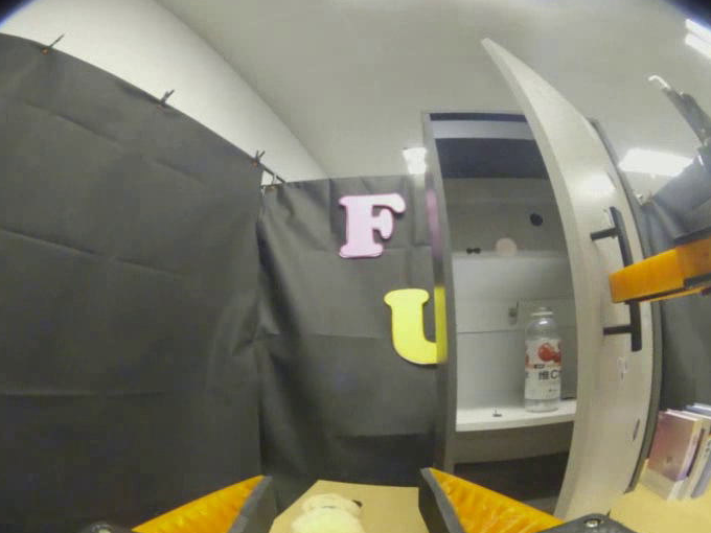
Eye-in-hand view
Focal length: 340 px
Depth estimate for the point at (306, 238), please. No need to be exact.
about 1.56 meters
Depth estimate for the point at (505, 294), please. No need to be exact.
about 0.78 meters
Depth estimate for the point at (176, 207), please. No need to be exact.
about 1.11 meters
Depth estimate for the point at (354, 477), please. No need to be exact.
about 1.00 meters
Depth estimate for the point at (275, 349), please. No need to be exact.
about 1.27 meters
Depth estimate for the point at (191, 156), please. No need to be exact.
about 1.23 meters
